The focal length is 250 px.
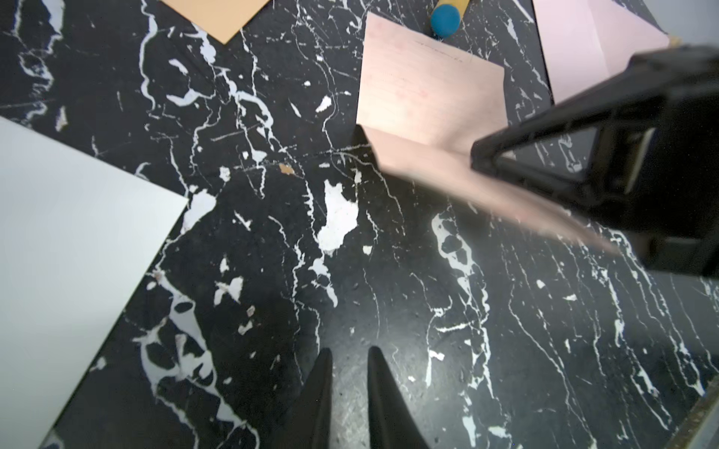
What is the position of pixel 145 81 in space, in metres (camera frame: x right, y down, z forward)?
(-0.113, -0.070, 0.137)

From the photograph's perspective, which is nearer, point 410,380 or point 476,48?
point 410,380

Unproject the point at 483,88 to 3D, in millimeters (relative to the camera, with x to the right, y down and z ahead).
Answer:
(118, -109, 225)

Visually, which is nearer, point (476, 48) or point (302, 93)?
point (302, 93)

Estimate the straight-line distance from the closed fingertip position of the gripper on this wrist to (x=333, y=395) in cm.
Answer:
4.4

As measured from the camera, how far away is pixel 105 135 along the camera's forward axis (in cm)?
12.5

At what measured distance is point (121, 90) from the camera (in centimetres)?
13.2

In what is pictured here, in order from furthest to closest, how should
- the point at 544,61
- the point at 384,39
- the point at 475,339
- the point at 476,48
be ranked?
the point at 544,61 → the point at 476,48 → the point at 384,39 → the point at 475,339

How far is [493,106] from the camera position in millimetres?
223

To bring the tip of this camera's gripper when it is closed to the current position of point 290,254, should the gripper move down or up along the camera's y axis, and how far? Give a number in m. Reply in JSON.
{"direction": "up", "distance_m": 0.032}

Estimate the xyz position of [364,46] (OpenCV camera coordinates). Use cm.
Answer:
(1.0, -12.4, 19.3)

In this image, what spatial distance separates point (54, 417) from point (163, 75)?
0.501 ft

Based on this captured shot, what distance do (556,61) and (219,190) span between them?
0.359 m

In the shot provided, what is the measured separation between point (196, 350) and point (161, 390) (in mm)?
18

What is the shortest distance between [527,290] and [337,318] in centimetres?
14.1

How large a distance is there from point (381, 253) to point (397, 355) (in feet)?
0.175

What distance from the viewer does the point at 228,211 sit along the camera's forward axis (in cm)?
13.3

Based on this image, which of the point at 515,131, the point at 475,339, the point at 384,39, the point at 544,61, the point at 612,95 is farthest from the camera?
the point at 544,61

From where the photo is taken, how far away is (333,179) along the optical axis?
15.6cm

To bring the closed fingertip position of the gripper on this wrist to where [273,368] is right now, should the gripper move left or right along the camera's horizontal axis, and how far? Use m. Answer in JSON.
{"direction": "left", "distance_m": 0.038}

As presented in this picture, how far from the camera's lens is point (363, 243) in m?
0.151

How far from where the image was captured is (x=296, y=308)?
0.130 meters

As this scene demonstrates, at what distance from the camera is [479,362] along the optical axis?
0.504 feet

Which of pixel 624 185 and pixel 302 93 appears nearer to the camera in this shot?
pixel 624 185

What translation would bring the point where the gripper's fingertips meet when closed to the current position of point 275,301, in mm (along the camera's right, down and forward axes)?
(-39, -11, 33)

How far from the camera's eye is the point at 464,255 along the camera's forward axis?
17.1 cm

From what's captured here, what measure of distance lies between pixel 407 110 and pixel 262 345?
0.173 metres
